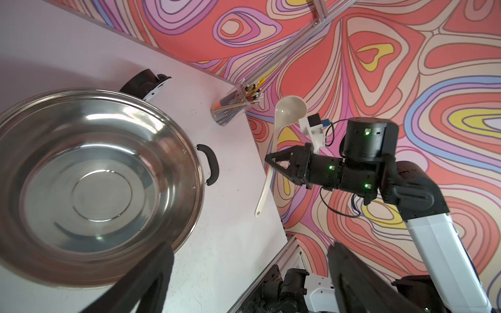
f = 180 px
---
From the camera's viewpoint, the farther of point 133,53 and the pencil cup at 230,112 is the pencil cup at 230,112.
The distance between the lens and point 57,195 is 27.3 centimetres.
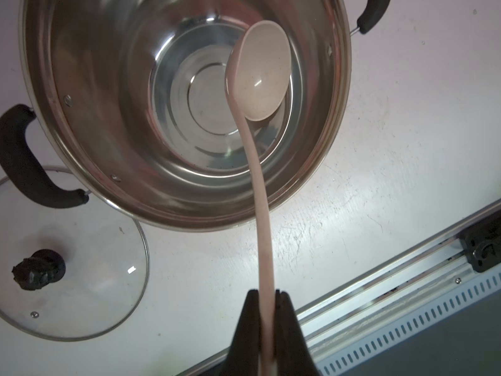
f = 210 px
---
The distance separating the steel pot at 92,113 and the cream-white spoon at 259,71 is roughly 17.0 centimetres.
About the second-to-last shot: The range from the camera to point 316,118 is 38.5 centimetres.
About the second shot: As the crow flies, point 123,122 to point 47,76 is 6.6 centimetres.
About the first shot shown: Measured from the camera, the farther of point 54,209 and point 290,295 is point 290,295.
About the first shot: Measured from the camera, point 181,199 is 36.9 centimetres away.
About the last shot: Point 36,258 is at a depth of 29.4 centimetres.
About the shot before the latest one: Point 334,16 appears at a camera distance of 67.7 centimetres.
